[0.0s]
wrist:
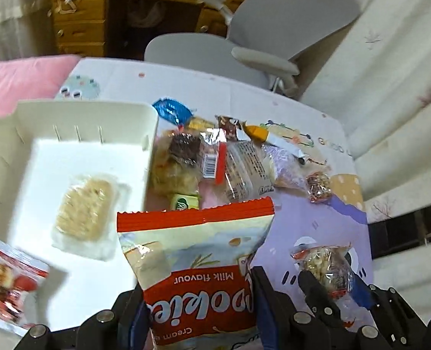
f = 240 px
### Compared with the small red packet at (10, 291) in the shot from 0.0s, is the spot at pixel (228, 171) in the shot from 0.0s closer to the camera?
Nope.

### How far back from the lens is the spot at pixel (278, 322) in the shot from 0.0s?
0.067 metres.

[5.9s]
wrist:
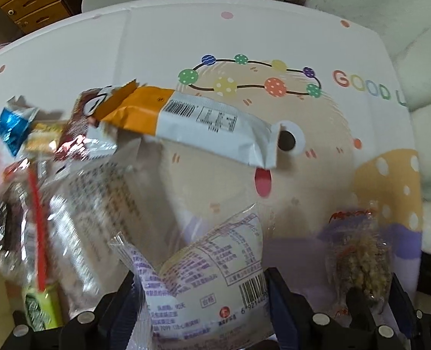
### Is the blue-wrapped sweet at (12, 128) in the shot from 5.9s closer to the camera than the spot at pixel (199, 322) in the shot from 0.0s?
Nope.

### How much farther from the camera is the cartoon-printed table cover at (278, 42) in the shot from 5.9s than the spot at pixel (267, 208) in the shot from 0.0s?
0.107 metres.

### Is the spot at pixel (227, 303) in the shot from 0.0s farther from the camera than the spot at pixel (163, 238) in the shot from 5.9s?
Nope.

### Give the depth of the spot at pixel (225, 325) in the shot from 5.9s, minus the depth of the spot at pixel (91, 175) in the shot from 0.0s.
-0.216 metres.

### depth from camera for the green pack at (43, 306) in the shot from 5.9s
0.136 metres.

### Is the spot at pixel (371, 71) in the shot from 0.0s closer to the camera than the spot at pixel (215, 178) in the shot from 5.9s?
Nope.

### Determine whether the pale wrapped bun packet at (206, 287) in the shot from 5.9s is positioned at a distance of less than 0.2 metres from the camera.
Yep.

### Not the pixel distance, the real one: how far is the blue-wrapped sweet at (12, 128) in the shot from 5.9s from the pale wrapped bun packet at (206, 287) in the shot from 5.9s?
0.211 metres.

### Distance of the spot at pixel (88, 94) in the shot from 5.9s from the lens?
0.167 metres.

